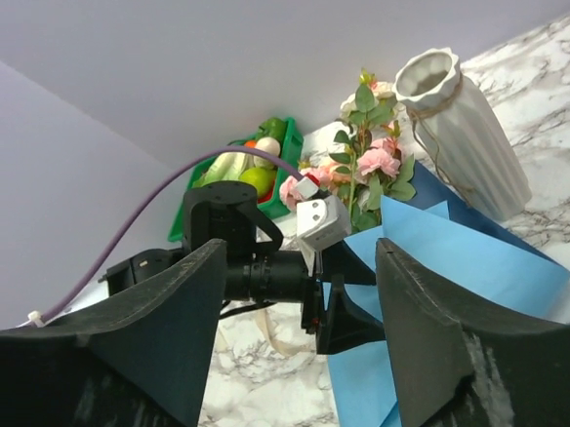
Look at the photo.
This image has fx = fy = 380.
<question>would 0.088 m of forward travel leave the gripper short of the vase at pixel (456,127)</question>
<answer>Yes</answer>
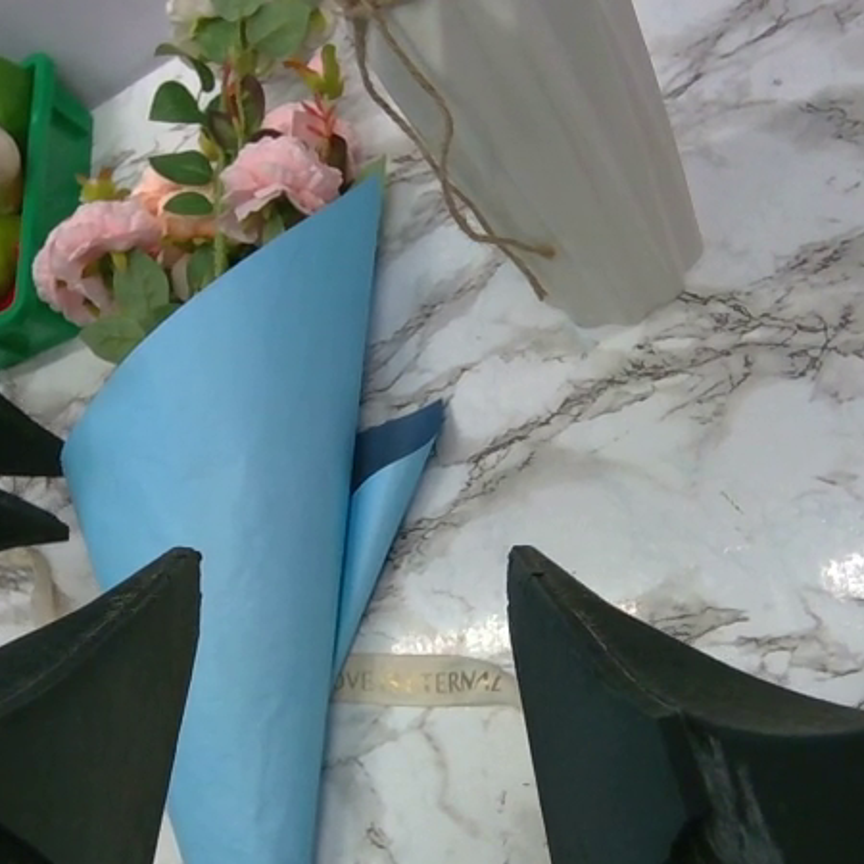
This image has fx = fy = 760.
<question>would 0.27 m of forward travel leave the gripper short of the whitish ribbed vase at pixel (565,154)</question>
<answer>No</answer>
